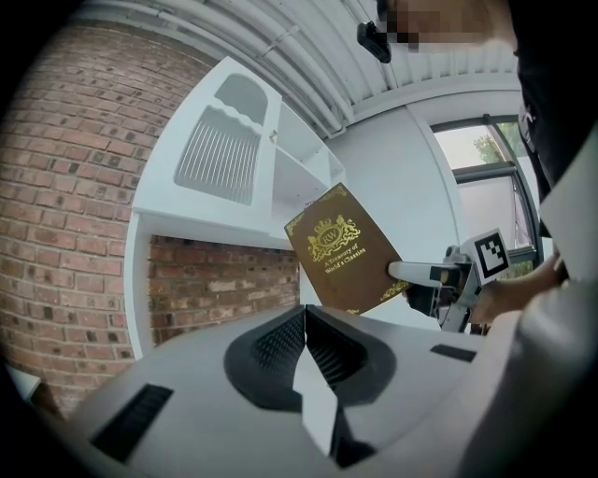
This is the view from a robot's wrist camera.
**I wonder if the spot at <425, 255> is further away from the camera than the spot at <343, 212>.**
Yes

**I wonder if the brown book at <345, 250> is further away from the camera than the spot at <320, 353>.**
Yes

**I wonder if the spot at <226, 193> is further away from the camera than the spot at <266, 248>.**
No

**I wonder if the spot at <323, 188> is further away from the camera than the spot at <408, 123>.**
No

**What is the Euclidean distance between the brown book at <345, 250> and the spot at <343, 212> in cm? Roughly is fine.**
7 cm

